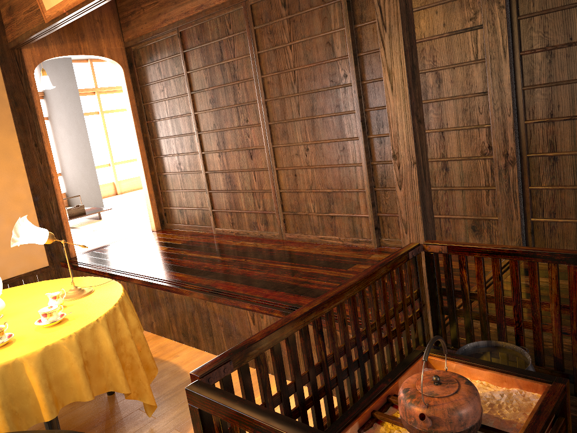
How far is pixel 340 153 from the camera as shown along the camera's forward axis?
3753 millimetres

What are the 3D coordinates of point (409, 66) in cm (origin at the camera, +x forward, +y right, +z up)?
(199, 48, 54)

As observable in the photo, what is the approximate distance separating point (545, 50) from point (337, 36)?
1.37 m

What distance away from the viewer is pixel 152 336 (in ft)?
12.6

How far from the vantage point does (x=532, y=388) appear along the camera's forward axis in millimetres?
1318

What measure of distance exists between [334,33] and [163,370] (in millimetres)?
2578

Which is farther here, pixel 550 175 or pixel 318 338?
pixel 550 175

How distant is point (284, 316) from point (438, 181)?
1386 mm

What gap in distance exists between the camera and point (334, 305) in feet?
5.16

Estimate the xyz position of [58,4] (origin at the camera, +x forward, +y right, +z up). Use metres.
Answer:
(3.65, -1.68, 1.44)

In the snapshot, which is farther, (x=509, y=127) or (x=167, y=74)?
(x=167, y=74)

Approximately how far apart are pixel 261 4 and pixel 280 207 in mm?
1645

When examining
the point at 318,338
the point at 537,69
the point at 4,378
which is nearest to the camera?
the point at 318,338

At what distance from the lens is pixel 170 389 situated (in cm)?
300

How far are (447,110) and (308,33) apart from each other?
1.21 meters

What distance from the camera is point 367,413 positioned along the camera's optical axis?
51.0 inches

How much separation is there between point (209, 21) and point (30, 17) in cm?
144

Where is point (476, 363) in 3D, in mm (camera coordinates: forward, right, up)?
(1425, 538, -461)

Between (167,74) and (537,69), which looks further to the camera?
(167,74)

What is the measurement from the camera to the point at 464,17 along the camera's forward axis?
2965mm

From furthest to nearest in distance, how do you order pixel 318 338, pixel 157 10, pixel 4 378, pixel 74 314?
pixel 157 10 → pixel 74 314 → pixel 4 378 → pixel 318 338

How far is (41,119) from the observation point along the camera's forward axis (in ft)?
15.4

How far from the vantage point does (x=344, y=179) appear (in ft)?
12.4
